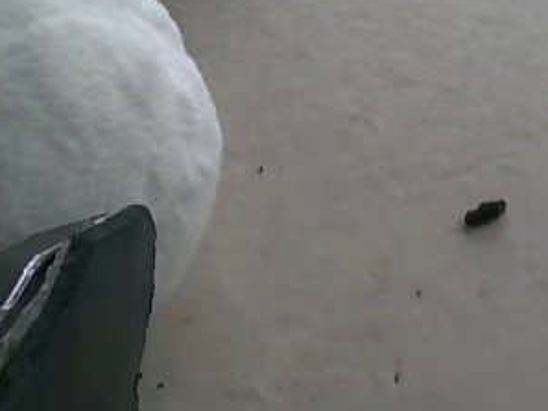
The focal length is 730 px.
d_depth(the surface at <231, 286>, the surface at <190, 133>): 2 cm
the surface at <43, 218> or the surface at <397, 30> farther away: the surface at <397, 30>
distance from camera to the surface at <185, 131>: 12 cm
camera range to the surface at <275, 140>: 16 cm
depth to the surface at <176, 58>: 12 cm
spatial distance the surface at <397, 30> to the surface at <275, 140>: 4 cm
